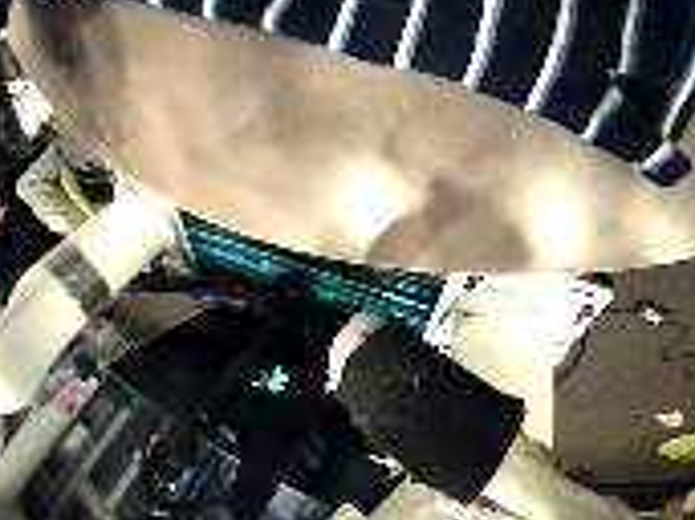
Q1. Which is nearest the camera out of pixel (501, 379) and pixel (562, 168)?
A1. pixel (562, 168)

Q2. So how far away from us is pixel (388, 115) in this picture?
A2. ~14.2 cm

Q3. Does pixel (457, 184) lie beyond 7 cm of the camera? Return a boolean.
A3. true

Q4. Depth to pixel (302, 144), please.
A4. ~16.9 cm

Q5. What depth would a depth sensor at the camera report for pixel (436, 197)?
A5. ~16.0 cm

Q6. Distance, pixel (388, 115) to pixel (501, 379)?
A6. ~20.0 cm

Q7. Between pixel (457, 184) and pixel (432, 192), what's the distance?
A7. ~1.4 cm

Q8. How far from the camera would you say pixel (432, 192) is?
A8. ~16.0 cm

